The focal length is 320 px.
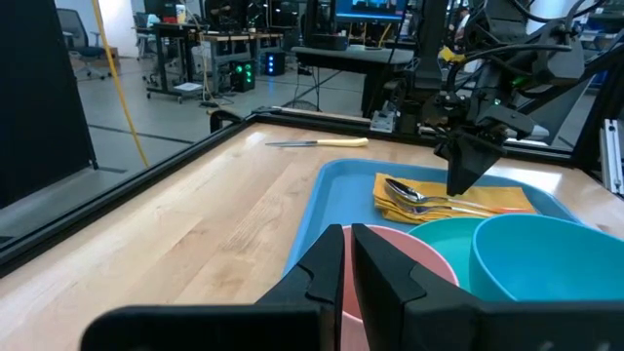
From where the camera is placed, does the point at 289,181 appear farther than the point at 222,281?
Yes

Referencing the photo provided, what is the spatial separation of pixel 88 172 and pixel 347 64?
1.773 meters

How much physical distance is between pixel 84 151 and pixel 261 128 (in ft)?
5.987

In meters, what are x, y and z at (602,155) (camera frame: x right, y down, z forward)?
(0.509, -0.041, 0.553)

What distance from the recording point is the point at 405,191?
17.40 inches

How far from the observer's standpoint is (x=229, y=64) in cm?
358.4

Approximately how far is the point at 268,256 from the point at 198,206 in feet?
0.457

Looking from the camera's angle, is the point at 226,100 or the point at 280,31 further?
the point at 280,31

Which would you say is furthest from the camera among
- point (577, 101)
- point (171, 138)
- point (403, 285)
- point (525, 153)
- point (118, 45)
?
point (118, 45)

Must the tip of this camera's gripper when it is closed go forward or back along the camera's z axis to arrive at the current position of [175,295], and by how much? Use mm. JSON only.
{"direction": "forward", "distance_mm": 182}

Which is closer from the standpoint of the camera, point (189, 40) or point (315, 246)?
point (315, 246)

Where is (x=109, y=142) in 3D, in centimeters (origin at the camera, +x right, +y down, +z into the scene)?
(-155.7, -27.1, 237.8)

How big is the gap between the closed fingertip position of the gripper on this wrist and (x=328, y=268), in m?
0.038

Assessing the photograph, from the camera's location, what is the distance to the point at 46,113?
5.644 feet

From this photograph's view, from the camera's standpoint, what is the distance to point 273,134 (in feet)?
2.290

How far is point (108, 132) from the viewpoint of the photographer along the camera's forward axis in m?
2.571

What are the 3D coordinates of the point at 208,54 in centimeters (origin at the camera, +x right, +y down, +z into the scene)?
(-121.3, -141.8, 357.9)

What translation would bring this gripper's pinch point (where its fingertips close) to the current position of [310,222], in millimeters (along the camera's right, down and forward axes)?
(-15, 33, 264)

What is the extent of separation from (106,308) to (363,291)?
0.282 meters

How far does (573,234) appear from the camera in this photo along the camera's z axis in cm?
28.4

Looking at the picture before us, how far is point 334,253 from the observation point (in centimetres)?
8.1

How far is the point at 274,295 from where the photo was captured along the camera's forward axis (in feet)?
0.199

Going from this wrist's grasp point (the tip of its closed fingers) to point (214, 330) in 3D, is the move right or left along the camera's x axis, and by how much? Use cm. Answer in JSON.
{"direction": "left", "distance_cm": 2.2}

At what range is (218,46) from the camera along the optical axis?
3551 millimetres

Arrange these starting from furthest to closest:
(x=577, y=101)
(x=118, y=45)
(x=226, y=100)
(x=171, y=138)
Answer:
1. (x=118, y=45)
2. (x=226, y=100)
3. (x=171, y=138)
4. (x=577, y=101)

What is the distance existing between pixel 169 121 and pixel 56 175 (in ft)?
3.768

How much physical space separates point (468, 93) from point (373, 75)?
80.2cm
